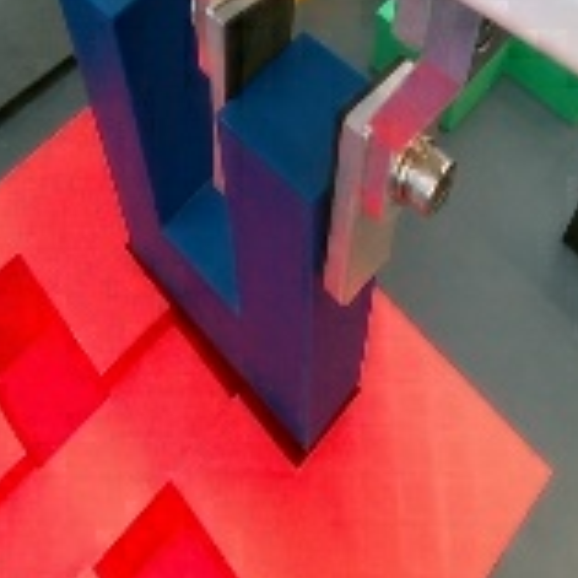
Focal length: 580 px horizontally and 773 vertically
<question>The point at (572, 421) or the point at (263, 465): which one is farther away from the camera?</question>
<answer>the point at (572, 421)</answer>
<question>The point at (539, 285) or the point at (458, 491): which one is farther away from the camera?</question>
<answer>the point at (539, 285)</answer>
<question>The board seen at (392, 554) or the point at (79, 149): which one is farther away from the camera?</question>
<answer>the point at (79, 149)</answer>
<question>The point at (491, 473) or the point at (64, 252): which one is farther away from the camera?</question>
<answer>the point at (64, 252)</answer>
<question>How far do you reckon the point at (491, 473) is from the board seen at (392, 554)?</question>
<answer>roughly 42 mm</answer>
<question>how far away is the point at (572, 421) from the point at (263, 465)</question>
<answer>roughly 154 mm</answer>
